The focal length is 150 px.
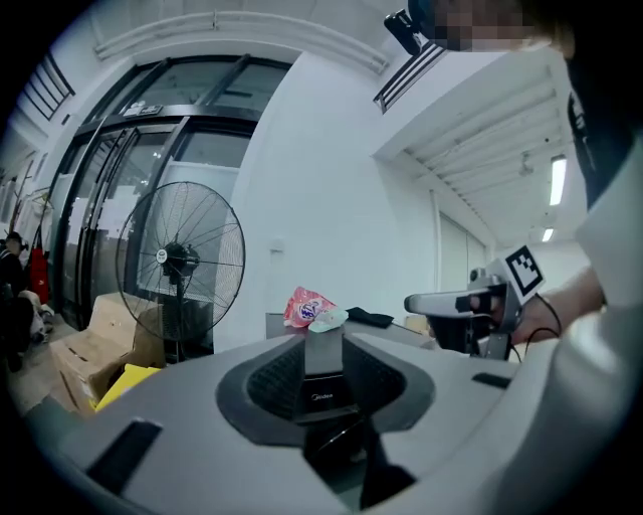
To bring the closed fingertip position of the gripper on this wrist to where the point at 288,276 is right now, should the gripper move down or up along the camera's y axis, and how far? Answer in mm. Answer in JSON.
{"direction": "down", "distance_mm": 76}

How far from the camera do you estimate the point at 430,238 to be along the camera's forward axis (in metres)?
1.727

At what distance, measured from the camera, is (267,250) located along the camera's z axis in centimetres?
101.1

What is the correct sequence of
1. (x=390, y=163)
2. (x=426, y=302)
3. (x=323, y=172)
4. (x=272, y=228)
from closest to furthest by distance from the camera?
(x=426, y=302), (x=272, y=228), (x=323, y=172), (x=390, y=163)

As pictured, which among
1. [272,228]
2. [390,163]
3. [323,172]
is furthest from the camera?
[390,163]

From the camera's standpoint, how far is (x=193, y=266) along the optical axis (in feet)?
2.278

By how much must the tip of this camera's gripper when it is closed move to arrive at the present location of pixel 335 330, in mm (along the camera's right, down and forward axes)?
(43, 237, 459)

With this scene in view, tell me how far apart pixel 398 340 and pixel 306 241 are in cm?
85.9

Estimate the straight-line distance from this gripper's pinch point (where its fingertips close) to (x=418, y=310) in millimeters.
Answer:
127

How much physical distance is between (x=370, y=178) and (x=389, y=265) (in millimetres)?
887

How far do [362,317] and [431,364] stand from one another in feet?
2.390

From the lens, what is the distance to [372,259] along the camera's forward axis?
4.331 feet

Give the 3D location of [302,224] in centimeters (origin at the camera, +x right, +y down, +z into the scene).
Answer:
(-14.6, -24.8, 111.3)

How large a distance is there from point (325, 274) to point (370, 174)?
3.649 feet

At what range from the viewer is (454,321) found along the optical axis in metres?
0.149

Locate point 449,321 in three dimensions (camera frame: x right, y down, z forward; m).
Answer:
(0.166, 0.083, 0.155)

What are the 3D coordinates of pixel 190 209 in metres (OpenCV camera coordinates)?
(-0.764, -0.279, 0.691)

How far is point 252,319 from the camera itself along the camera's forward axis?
0.926 m

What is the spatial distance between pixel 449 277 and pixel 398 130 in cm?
213.1

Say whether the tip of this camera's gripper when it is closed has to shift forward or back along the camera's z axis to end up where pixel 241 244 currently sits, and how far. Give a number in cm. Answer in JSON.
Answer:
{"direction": "forward", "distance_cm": 56.3}

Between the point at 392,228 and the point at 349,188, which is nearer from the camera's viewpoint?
the point at 349,188

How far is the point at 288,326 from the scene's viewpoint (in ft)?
1.858

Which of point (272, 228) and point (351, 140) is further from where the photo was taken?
point (351, 140)

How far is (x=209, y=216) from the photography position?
0.742 m

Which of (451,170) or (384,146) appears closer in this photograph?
(384,146)

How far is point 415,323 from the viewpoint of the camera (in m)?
1.318

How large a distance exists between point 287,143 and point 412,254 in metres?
1.663
